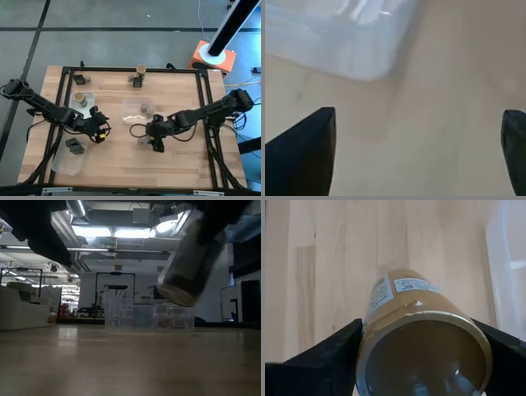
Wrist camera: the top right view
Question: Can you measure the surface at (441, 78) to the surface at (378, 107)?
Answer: 4.9 cm

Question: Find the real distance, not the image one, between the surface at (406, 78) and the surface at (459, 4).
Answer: 7.7 cm

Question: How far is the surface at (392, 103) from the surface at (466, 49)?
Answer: 6.9 cm

